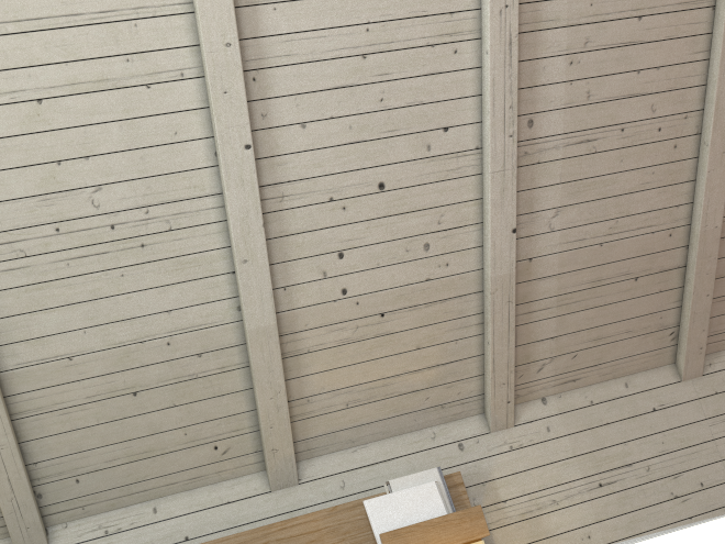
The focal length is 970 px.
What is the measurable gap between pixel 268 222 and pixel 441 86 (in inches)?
18.9

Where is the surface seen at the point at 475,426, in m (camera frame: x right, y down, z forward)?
(0.30, 0.41, 2.54)

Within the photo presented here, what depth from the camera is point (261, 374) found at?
224cm

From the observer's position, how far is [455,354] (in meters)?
2.45

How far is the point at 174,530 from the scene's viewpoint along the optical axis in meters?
2.32

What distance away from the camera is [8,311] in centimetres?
204

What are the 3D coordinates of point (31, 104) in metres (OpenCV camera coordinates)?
(-0.62, -0.31, 1.90)

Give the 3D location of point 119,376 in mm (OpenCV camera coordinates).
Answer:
(-542, 234, 2177)

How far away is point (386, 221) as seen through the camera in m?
2.23

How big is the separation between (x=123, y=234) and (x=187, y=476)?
2.11ft

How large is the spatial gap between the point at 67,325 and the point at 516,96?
1095 millimetres

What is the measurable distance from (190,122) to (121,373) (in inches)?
23.0

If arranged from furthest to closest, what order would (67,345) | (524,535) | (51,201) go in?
(524,535)
(67,345)
(51,201)

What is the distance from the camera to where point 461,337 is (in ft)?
7.99

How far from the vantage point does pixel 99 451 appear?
2.24 m

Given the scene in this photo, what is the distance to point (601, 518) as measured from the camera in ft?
8.22

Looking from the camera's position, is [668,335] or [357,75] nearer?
[357,75]

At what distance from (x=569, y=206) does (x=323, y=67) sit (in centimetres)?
72

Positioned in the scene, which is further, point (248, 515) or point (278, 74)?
point (248, 515)

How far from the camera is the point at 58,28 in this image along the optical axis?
6.11 ft

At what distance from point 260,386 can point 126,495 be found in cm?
42

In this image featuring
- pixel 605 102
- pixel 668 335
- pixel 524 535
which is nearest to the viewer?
pixel 605 102

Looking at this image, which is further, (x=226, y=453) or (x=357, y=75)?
(x=226, y=453)
